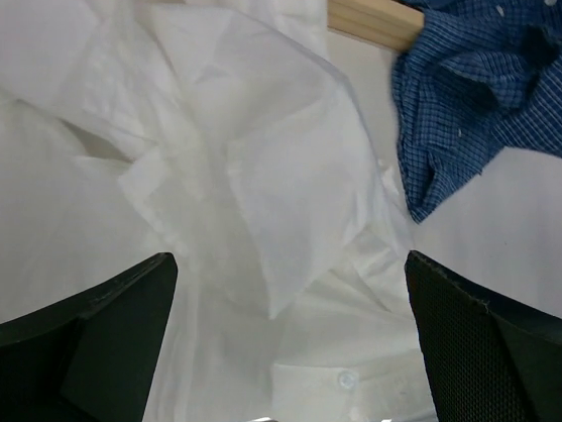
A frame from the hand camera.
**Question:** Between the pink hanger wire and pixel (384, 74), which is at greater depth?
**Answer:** not visible

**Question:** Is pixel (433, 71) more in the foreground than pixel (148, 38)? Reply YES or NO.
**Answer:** NO

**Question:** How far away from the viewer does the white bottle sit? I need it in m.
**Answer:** no white bottle in this image

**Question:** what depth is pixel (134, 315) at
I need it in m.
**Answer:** 0.113

